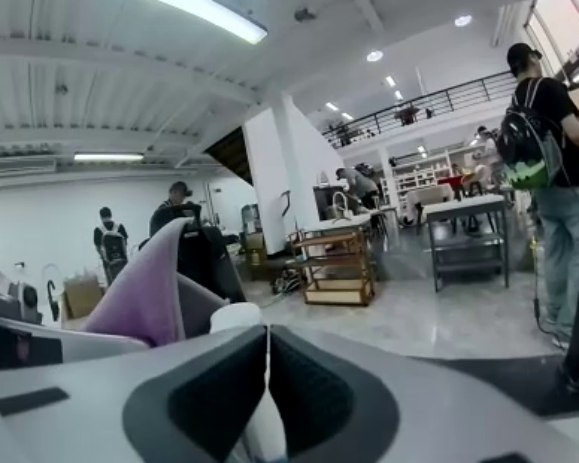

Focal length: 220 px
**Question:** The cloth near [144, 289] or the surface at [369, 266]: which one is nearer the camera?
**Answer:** the cloth near [144, 289]

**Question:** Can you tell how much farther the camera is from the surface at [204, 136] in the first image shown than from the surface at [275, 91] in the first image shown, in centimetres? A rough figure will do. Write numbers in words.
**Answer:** one hundred three centimetres

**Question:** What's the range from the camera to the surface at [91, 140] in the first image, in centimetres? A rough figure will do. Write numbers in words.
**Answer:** two hundred fifty-two centimetres

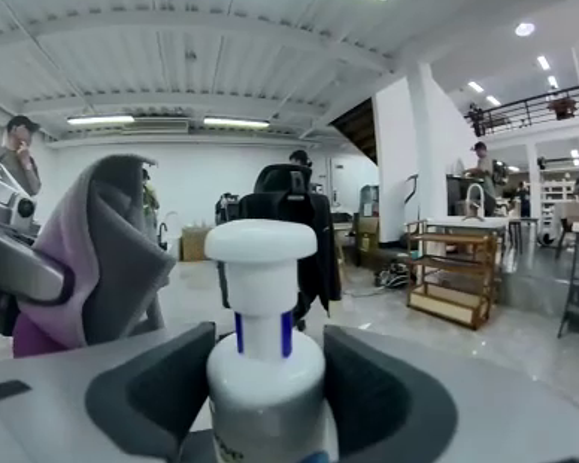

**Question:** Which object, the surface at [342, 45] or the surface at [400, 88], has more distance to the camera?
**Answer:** the surface at [400, 88]

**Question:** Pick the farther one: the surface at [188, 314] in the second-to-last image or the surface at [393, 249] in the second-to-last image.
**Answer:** the surface at [393, 249] in the second-to-last image

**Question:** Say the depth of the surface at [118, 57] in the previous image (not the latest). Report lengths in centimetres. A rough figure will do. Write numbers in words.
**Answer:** one hundred forty-five centimetres

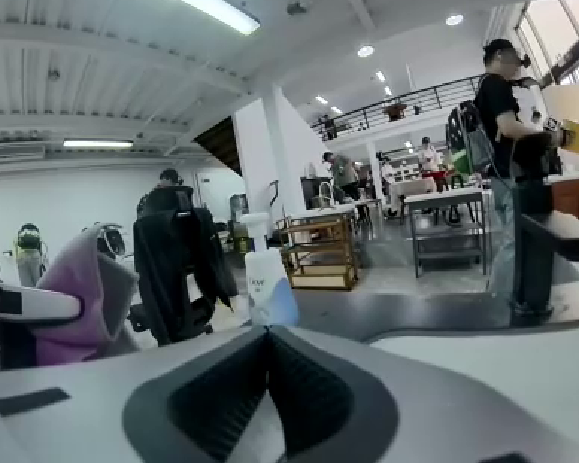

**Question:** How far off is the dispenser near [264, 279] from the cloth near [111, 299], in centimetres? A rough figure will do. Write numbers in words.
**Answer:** seventeen centimetres

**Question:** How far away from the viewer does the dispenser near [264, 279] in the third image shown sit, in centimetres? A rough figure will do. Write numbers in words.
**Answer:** twenty-six centimetres

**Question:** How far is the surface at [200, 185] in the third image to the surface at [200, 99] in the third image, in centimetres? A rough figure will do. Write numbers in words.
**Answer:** two hundred thirty-nine centimetres

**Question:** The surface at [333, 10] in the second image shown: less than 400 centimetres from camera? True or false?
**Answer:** true

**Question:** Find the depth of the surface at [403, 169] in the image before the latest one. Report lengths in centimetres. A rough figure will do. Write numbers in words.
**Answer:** three hundred eighteen centimetres

